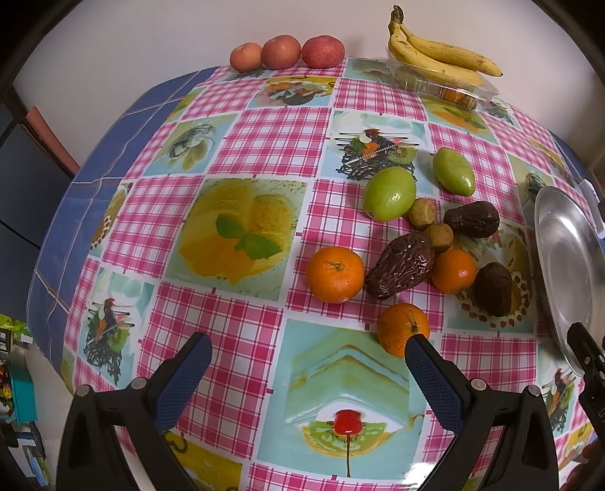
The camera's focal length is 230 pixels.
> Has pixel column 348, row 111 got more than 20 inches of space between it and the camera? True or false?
false
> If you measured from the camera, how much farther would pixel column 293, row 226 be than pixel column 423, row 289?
1.1 inches
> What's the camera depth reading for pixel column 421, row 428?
4.9 inches
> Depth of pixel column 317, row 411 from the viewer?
5.5 inches
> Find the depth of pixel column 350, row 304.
6.6 inches
